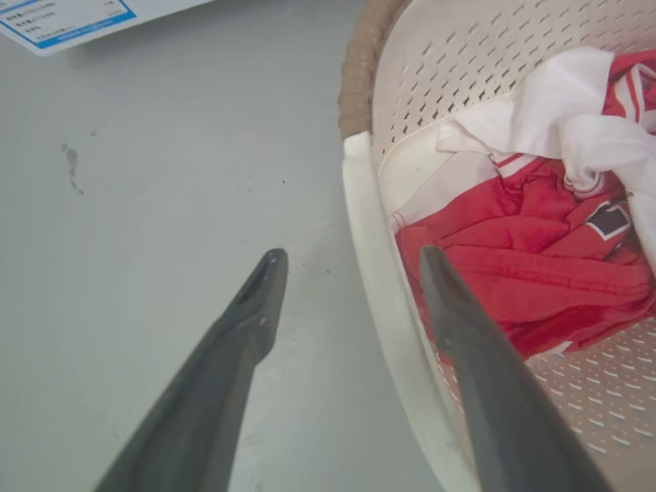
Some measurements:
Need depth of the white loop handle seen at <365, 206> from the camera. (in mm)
around 117mm

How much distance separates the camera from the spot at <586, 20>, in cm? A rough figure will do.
around 17cm

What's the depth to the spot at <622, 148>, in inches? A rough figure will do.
around 7in

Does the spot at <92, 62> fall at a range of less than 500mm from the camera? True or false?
true

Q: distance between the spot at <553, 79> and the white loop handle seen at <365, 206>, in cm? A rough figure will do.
around 20cm

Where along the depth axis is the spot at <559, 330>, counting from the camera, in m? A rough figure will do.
around 0.21m

